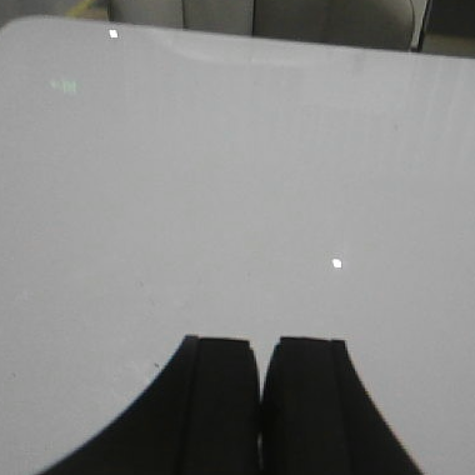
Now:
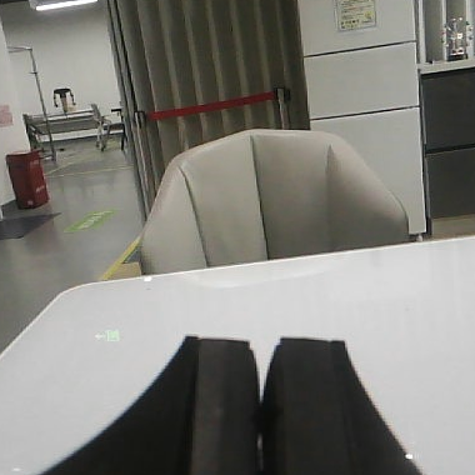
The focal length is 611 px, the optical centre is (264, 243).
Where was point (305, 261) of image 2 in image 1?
[294, 50]
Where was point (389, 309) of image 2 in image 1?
[374, 123]
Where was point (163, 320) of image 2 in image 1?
[126, 82]
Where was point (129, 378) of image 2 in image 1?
[81, 138]
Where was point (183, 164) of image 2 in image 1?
out of view
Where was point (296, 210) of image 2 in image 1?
out of view
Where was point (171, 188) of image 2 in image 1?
out of view
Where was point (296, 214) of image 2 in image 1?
out of view
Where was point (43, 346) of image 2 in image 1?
out of view
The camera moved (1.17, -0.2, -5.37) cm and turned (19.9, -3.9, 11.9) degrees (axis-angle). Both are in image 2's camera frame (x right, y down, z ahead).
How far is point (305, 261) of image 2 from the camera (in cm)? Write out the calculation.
Match in image 1: (294, 50)
Lens distortion: small
With the camera's turn undone = (294, 50) rotated by (-19.9, 3.9, -11.9) degrees = (316, 260)
Parallax in x = 316 - 305 = 11 px
Pixels from centre = 316 - 264 = 52 px
Depth = (focal length × move right - pixels from centre × move ahead) / parallax = (611 × 1.17 - 52 × (-5.37)) / 11 = (714.87 - (-279.24)) / 11 = 994.11 / 11 = 90.4 cm
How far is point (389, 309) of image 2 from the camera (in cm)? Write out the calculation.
Match in image 1: (374, 123)
Lens distortion: small
With the camera's turn undone = (374, 123) rotated by (-19.9, 3.9, -11.9) degrees = (411, 311)
Parallax in x = 411 - 389 = 22 px
Pixels from centre = 411 - 264 = 147 px
Depth = (focal length × move right - pixels from centre × move ahead) / parallax = (611 × 1.17 - 147 × (-5.37)) / 22 = (714.87 - (-789.39)) / 22 = 1504.26 / 22 = 68.4 cm
